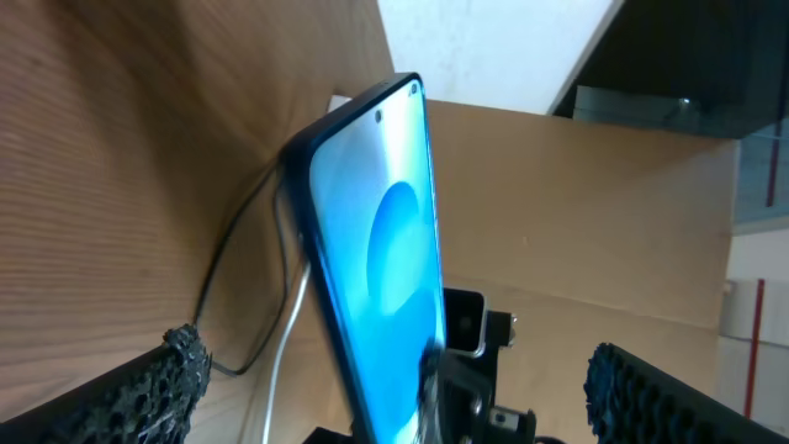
horizontal and vertical TCP correction for the phone seen at 358,160 = Left: 0.9 cm; up: 4.2 cm
the phone seen at 358,160 along-axis offset from fingertips = 2.7 cm
